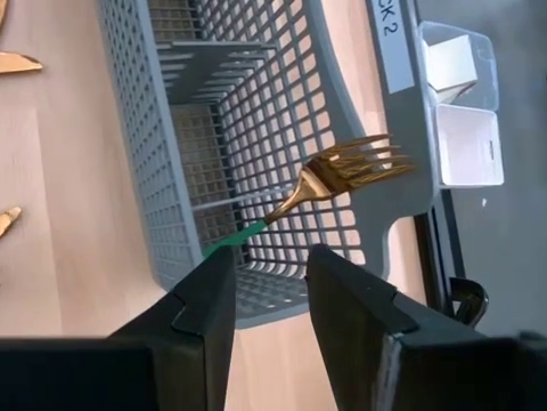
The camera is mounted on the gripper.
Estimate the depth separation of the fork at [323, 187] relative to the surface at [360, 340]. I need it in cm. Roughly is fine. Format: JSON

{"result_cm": 13}

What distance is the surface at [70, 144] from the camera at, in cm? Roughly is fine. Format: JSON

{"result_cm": 27}

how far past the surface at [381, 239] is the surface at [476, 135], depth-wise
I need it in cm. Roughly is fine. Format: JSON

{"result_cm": 137}

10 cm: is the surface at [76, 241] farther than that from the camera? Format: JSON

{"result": true}

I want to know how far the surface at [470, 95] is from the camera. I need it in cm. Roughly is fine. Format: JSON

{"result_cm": 162}

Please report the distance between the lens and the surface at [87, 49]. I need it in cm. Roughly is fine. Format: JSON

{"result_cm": 28}

